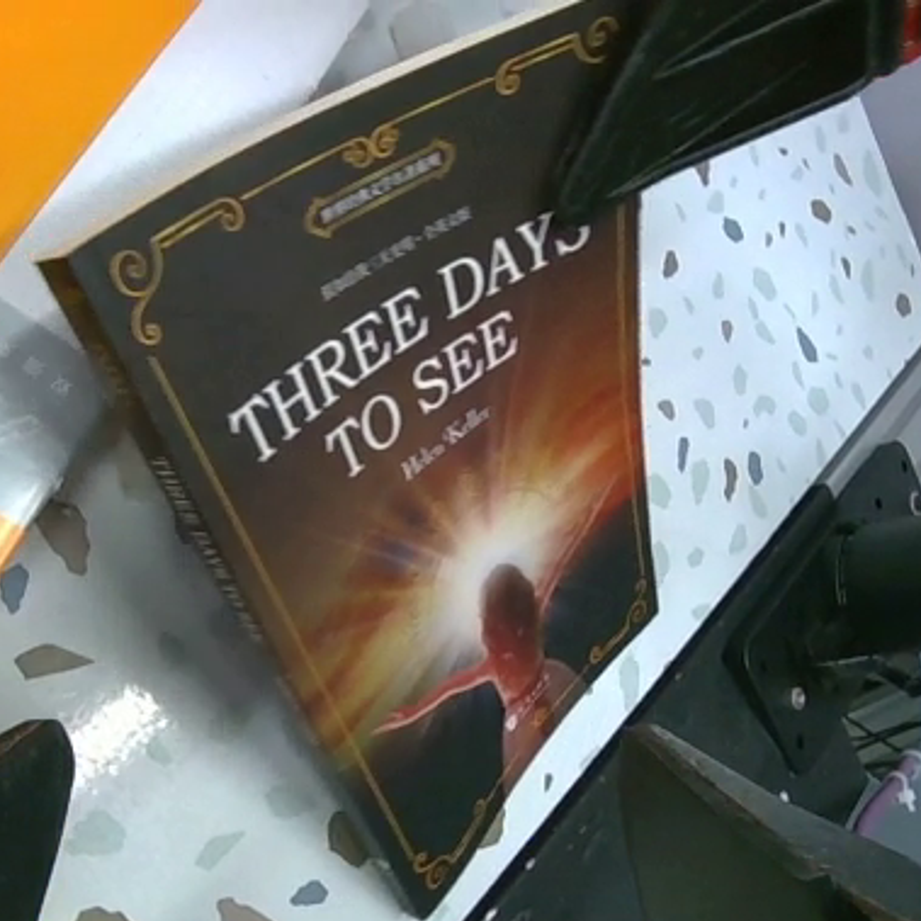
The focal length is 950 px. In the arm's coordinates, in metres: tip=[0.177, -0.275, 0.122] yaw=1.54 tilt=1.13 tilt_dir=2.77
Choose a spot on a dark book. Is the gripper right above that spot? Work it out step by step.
Dark book: pixel (370, 363)
Spot straight below the gripper: (98, 751)
Error right in the image ≈ 0.032 m
Error up in the image ≈ 0.086 m
Image right, in the arm's axes = (cos(yaw), sin(yaw)) = (cos(1.54), sin(1.54)) = (0.031, 1.000)
Image up, in the arm's axes = (-sin(yaw), cos(yaw)) = (-1.000, 0.031)
Move = error right * image right + error up * image up = 0.032 * (0.031, 1.000) + 0.086 * (-1.000, 0.031) = (-0.085, 0.035) m
Goal = tip + move = (0.177, -0.275) + (-0.085, 0.035) = (0.092, -0.240) m
Distance to move = sqrt((-0.085)^2 + 0.035^2) = 0.092 m
Lined up (within 0.02 m)? 0.092 >= 0.02, so no
